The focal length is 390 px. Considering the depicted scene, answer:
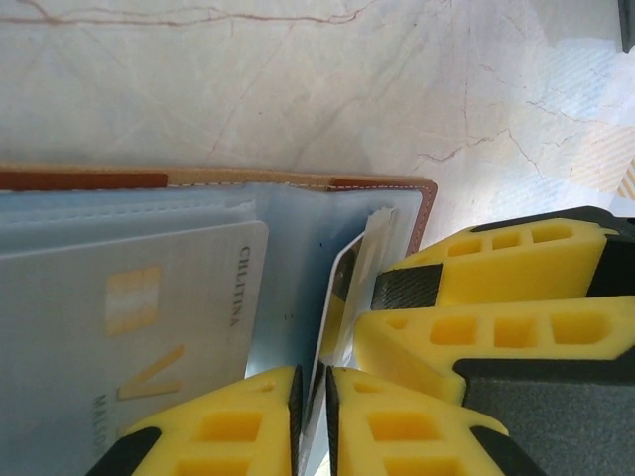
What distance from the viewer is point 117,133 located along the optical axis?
63 mm

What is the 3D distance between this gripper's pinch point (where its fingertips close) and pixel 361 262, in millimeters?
35

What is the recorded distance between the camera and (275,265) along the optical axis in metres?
0.09

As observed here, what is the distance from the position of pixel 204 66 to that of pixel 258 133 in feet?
0.06

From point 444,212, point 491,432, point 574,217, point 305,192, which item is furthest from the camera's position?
point 444,212

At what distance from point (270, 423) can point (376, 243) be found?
64mm

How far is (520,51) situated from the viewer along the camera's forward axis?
0.484ft

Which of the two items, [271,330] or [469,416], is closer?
[469,416]

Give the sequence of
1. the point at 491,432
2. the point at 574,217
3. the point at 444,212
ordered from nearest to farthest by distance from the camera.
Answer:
1. the point at 491,432
2. the point at 574,217
3. the point at 444,212

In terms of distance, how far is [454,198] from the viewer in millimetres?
159

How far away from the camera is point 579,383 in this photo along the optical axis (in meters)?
0.06

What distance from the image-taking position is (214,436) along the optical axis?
2.69 inches

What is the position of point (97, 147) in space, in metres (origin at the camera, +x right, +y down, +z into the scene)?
(-0.034, -0.015, 0.061)

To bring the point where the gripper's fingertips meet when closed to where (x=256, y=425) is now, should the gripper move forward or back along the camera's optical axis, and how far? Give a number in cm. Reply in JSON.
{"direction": "back", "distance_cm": 2.4}

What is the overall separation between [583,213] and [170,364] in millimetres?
120

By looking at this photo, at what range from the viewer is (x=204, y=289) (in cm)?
7.3

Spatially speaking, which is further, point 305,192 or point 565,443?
point 305,192

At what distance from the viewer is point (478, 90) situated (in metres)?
0.14

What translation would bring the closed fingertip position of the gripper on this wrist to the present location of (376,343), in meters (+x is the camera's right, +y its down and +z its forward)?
(0.015, -0.010, 0.003)

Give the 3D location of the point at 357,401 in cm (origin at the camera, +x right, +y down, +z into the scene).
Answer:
(0.8, 2.9, 7.0)

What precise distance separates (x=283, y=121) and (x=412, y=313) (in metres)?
0.06

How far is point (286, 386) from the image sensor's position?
0.251 feet

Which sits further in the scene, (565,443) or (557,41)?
(557,41)

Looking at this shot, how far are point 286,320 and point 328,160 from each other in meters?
0.04

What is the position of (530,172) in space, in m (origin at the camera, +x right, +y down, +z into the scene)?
(0.120, -0.037, 0.212)

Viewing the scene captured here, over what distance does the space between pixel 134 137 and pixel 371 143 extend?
64 millimetres

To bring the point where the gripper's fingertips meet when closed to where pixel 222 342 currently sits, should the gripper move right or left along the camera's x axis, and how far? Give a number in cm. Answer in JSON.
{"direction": "left", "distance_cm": 1.9}
